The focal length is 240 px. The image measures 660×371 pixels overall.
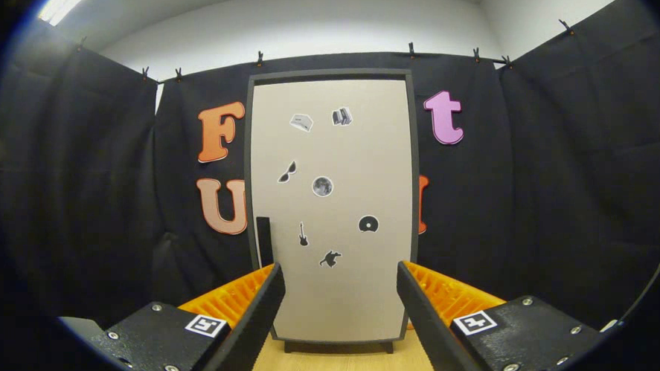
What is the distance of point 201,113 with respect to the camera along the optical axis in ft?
3.46

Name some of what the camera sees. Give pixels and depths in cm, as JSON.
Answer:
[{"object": "short dark vertical handle", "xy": [264, 239], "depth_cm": 47.5}, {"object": "shoe cabinet", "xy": [332, 148], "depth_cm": 47.0}]

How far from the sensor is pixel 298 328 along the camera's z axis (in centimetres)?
50.3

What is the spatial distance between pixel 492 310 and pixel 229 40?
69.33 inches

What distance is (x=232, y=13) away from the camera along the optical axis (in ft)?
3.97

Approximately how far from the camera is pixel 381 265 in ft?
1.55

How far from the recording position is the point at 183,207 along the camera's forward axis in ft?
3.53

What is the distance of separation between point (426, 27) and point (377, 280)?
1.68 meters

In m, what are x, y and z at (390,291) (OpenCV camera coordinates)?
(0.126, 0.267, 0.474)

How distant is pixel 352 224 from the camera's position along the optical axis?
47.4 cm

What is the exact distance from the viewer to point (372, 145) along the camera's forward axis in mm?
464

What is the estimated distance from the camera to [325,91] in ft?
1.53

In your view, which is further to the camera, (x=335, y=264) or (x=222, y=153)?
(x=222, y=153)

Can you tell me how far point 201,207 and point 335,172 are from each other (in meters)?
0.88

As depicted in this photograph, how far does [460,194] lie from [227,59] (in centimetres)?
156.3

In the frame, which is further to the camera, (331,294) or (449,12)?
(449,12)

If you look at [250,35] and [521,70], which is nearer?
[521,70]

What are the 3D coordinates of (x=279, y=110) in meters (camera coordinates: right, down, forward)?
(-0.107, -0.176, 0.475)
